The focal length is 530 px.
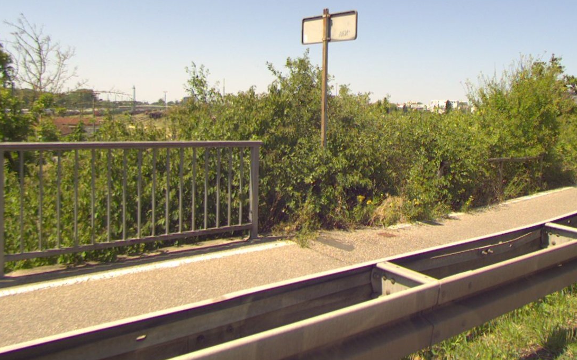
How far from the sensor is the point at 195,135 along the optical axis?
19.0 feet

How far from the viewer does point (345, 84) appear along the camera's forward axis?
31.2 feet

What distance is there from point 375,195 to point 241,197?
85.2 inches

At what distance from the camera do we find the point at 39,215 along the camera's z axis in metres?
4.87

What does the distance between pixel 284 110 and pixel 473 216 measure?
124 inches

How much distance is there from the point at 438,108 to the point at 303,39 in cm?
267

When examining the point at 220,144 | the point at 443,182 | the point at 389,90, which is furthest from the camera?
the point at 389,90

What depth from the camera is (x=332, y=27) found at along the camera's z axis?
6.41 m

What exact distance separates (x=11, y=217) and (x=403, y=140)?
5316mm

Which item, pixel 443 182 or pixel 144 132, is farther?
pixel 443 182

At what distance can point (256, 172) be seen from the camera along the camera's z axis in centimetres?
544

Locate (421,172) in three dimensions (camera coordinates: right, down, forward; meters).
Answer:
(1.89, -0.11, 7.40)

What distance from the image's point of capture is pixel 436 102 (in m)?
9.15

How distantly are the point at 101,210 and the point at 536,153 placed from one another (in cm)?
929

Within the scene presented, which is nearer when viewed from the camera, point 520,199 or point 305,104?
point 305,104

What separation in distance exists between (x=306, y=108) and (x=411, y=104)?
2.08 m

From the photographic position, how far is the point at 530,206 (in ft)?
28.4

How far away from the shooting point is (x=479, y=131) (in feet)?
29.4

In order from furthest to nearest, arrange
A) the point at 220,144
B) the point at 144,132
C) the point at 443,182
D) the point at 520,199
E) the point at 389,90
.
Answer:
the point at 389,90, the point at 520,199, the point at 443,182, the point at 144,132, the point at 220,144

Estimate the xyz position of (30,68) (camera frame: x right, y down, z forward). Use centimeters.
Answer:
(-527, -219, 1073)

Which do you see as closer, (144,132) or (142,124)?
(144,132)

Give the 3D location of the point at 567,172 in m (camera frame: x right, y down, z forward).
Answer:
(6.95, -0.18, 12.96)

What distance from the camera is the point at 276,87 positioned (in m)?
6.36
